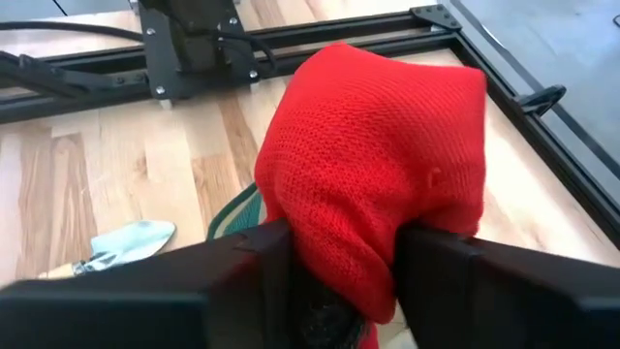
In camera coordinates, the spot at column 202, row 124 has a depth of thirty-six centimetres.
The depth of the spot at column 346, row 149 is eight centimetres.
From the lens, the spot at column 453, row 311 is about seven centimetres away.
